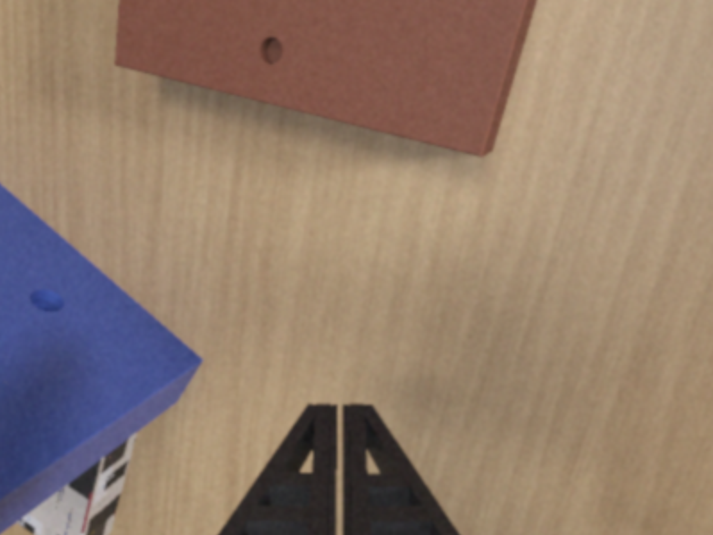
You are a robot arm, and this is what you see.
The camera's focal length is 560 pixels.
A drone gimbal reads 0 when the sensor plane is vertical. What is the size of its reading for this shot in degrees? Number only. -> 66
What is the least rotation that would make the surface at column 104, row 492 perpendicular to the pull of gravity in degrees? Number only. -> 90
